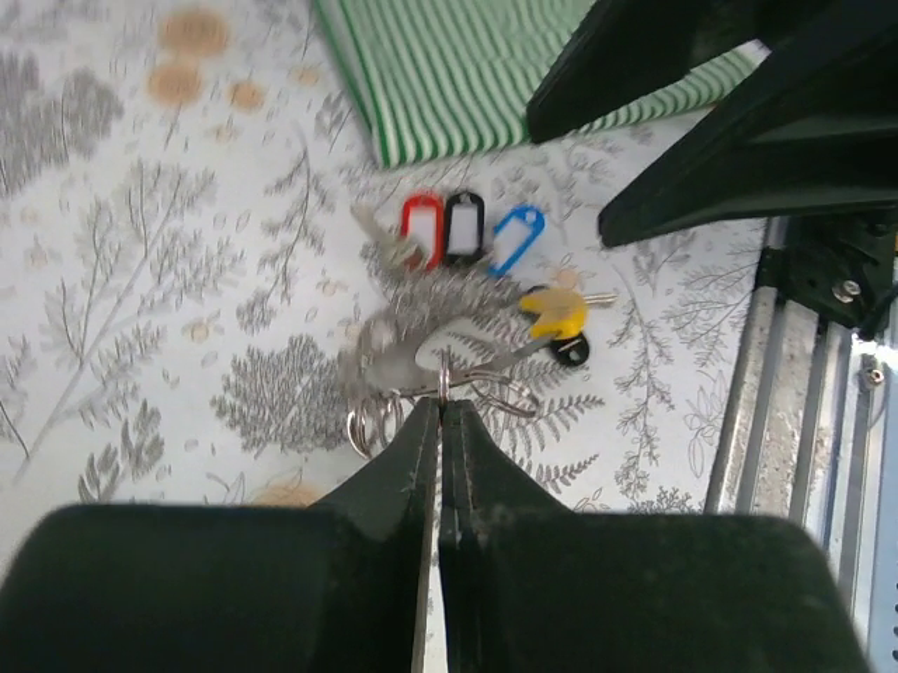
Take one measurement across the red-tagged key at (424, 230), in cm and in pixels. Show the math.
Real size ≈ 2.3 cm
Edges: (400, 232), (442, 230)
Size in the image = √((442 - 400)² + (232 - 230)²) = 42 px
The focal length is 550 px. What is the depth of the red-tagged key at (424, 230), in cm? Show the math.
Distance from the camera = focal length · real size / size in the image = 550 · 2.3 / 42 = 30.1 cm
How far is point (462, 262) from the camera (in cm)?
28.9
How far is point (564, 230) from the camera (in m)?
0.318
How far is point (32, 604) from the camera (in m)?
0.030
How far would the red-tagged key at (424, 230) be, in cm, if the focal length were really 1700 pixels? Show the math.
Distance from the camera = focal length · real size / size in the image = 1700 · 2.3 / 42 = 93.1 cm
